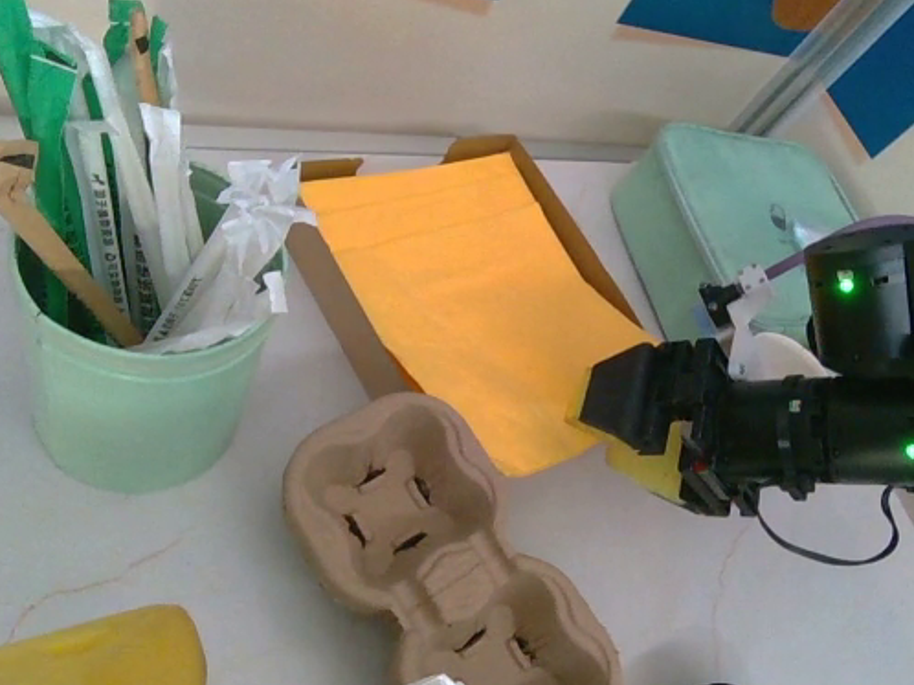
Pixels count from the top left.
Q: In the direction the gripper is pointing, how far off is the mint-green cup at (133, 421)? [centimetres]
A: approx. 20.9 centimetres
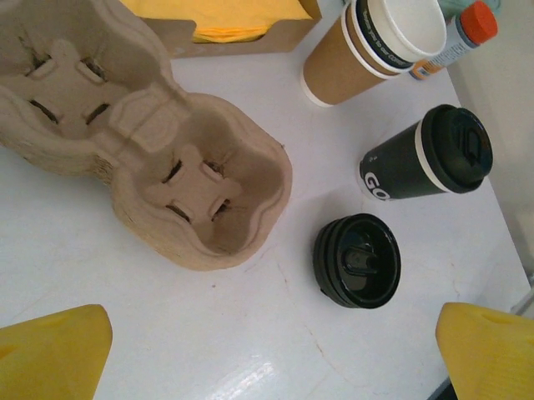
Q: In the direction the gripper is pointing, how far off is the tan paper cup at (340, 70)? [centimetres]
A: approx. 28.0 centimetres
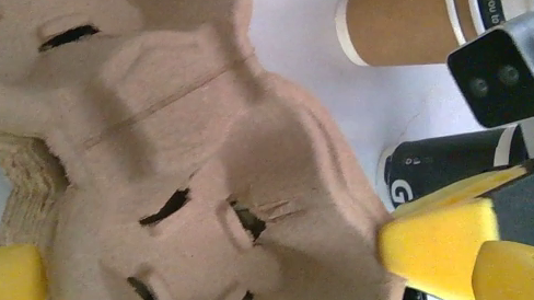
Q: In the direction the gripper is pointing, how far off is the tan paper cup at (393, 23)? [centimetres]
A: approx. 21.6 centimetres
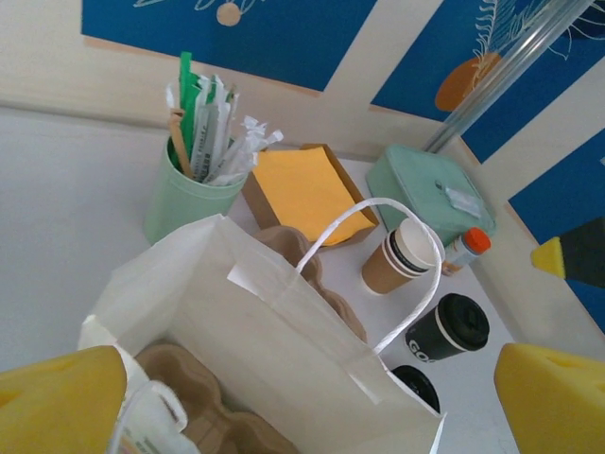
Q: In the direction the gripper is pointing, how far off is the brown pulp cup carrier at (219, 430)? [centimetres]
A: approx. 18.1 centimetres
